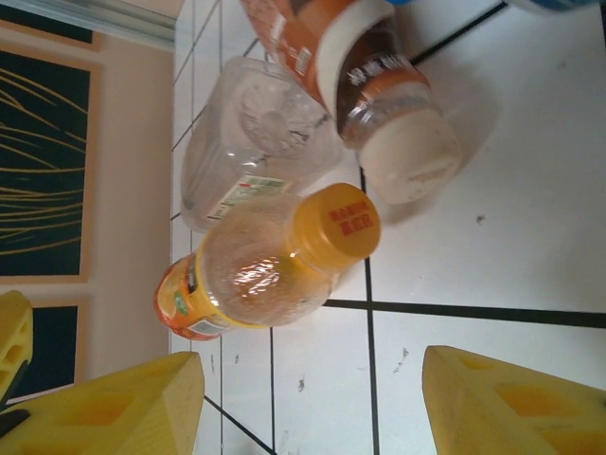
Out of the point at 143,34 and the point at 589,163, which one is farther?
the point at 143,34

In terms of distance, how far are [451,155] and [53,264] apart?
0.559 meters

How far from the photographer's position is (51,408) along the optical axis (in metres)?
0.065

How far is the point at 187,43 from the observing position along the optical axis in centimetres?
48.6

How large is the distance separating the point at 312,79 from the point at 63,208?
51.4 centimetres

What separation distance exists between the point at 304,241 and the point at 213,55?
0.332m

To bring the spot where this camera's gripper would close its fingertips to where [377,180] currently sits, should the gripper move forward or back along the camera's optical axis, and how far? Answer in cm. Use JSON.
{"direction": "forward", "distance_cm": 3.3}

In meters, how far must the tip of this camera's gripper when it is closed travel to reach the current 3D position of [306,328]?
0.124

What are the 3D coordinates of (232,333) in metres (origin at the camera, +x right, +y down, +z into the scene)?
(-0.059, 0.085, 0.312)

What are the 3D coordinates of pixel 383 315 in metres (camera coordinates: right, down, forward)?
(0.035, 0.037, 0.163)

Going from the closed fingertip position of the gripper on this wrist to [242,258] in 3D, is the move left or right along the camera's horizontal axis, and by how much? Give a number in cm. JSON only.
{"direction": "left", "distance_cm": 2.7}

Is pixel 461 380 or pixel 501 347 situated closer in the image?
pixel 461 380

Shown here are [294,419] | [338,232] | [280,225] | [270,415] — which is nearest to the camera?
[338,232]

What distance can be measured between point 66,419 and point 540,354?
0.118m

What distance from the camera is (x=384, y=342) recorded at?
0.530 ft

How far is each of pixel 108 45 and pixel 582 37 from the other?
65.7 cm

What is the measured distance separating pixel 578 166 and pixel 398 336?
0.293 feet

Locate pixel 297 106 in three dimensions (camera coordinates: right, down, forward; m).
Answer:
(-0.002, -0.063, 0.188)

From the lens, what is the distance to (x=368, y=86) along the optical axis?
125 mm

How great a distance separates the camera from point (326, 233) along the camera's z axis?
0.416ft

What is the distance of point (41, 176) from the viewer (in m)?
0.517

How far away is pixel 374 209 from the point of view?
140mm

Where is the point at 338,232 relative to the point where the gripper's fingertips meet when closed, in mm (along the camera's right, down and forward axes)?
(10, -34, 35)

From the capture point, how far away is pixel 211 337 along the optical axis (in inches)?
10.37

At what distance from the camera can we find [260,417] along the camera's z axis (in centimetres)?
26.1

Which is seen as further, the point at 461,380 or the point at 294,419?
the point at 294,419

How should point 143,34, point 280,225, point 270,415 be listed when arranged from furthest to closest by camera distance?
point 143,34, point 270,415, point 280,225
